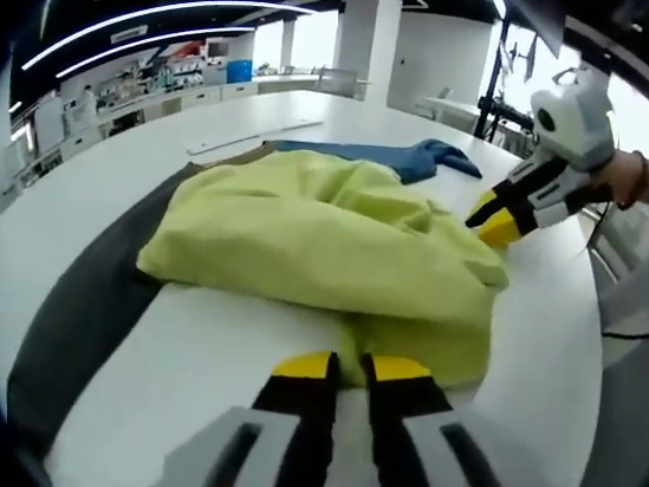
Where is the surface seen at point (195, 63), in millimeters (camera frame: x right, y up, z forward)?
(-2984, 3977, 3912)

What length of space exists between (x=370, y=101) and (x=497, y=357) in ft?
15.051

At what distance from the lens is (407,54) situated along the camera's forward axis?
3869 millimetres

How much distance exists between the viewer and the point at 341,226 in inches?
5.01

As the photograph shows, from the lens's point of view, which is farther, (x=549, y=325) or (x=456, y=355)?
(x=549, y=325)

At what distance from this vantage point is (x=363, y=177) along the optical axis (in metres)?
0.218

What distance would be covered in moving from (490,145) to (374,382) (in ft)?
2.531

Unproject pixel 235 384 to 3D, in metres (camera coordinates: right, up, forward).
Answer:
(-0.048, -0.073, 0.109)

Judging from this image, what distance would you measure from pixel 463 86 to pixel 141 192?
17.114ft

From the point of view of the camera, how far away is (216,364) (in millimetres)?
117

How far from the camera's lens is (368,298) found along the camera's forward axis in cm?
11.1

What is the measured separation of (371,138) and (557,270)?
38.3cm

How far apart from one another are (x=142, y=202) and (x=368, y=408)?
0.293 meters

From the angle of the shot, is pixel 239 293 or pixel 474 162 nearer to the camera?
pixel 239 293

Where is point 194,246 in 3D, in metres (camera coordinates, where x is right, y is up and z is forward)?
(-0.080, -0.001, 0.139)

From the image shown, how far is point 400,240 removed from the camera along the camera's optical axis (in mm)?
121

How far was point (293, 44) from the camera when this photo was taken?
15.027 ft

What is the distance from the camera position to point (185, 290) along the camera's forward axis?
0.154 metres

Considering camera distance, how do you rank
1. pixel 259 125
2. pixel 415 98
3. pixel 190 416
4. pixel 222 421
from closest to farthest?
pixel 222 421 → pixel 190 416 → pixel 259 125 → pixel 415 98

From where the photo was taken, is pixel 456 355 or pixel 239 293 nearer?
pixel 456 355

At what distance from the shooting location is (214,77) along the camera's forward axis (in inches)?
81.97

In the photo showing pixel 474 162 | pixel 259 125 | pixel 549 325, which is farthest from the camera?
pixel 259 125

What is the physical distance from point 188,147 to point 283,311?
15.15 inches
